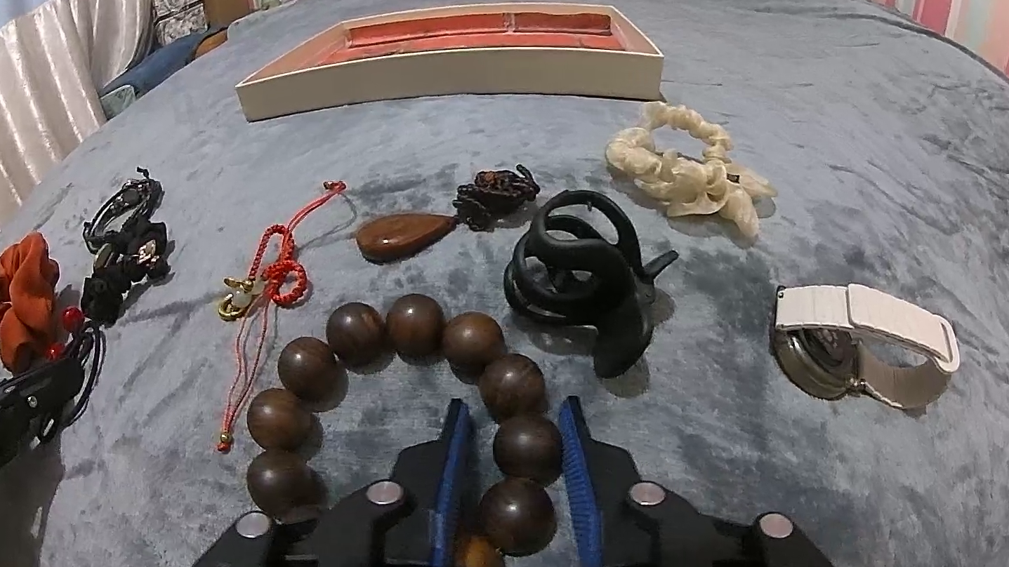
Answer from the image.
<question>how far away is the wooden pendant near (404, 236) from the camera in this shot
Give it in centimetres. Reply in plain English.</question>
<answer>The wooden pendant near (404, 236) lies at roughly 16.5 cm from the camera.</answer>
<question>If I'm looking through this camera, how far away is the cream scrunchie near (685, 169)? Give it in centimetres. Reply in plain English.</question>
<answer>Relative to the camera, the cream scrunchie near (685, 169) sits at a depth of 16.4 cm.</answer>
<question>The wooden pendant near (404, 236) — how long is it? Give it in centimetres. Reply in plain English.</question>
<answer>Along its longest axis, the wooden pendant near (404, 236) measures 4.1 cm.</answer>
